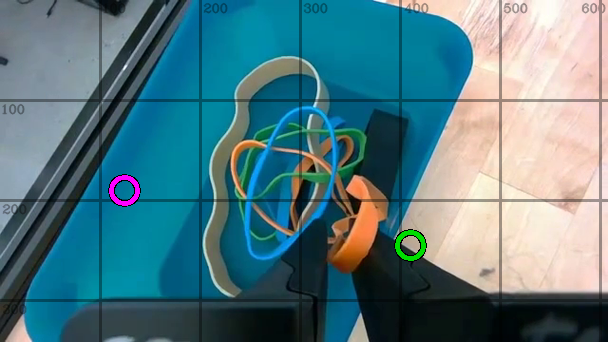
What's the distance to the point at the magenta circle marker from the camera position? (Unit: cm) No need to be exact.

~16 cm.

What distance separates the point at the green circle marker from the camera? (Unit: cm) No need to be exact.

~16 cm.

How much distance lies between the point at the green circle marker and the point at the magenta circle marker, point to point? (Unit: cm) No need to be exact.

~15 cm.

